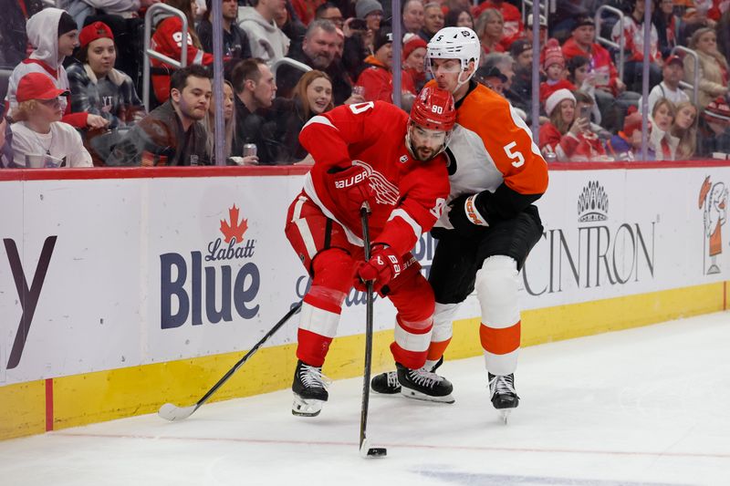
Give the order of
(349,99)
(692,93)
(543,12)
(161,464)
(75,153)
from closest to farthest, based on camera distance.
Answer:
(161,464) → (75,153) → (349,99) → (543,12) → (692,93)

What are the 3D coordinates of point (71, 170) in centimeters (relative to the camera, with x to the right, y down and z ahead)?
(-99, -24, 771)

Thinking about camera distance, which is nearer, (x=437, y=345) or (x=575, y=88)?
(x=437, y=345)

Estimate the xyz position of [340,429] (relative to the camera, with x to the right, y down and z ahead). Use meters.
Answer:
(-0.08, 0.64, 7.82)

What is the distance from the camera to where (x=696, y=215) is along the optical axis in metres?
14.3

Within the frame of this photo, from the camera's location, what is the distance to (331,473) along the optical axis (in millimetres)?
6566

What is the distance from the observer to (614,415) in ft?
27.2

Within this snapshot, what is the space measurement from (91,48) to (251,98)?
1.38 metres

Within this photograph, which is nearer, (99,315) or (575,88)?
(99,315)

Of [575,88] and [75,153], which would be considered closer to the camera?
[75,153]

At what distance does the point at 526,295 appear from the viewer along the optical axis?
11711 millimetres

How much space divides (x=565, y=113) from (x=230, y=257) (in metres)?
4.65

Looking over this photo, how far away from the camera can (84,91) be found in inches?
320

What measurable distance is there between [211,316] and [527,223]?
130 centimetres

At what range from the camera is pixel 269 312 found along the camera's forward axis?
364 inches

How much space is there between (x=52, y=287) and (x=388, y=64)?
3.57 metres

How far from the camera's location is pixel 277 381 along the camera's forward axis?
30.5 feet

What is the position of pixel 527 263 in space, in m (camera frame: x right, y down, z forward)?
(0.84, 0.11, 11.68)

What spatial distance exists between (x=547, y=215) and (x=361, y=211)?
4106 mm

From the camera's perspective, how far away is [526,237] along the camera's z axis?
823 cm

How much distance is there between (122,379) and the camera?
8.07 meters

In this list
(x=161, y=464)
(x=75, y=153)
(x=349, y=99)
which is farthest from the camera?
(x=349, y=99)

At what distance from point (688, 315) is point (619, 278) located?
4.17ft
